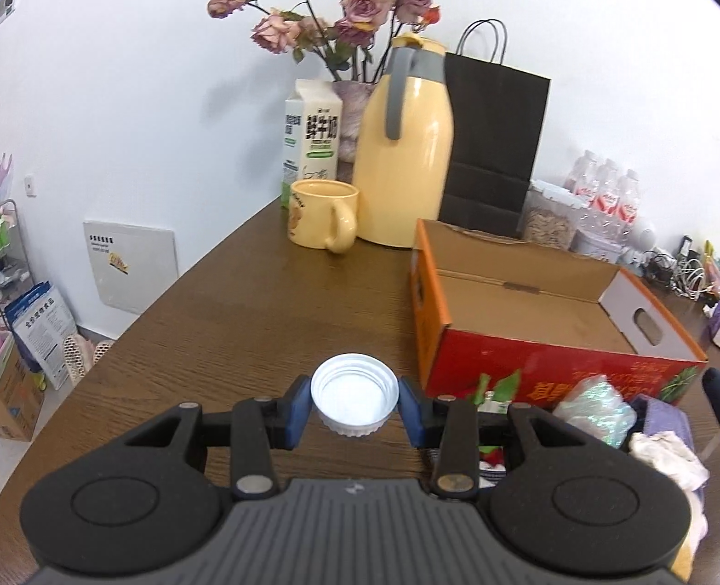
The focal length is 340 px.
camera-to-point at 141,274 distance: 931 mm.
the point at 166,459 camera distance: 59 mm.
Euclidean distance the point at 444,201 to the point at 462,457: 584 mm.
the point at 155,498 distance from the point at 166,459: 13 mm.
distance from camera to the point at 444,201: 600 mm.
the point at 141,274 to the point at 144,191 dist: 279 mm.
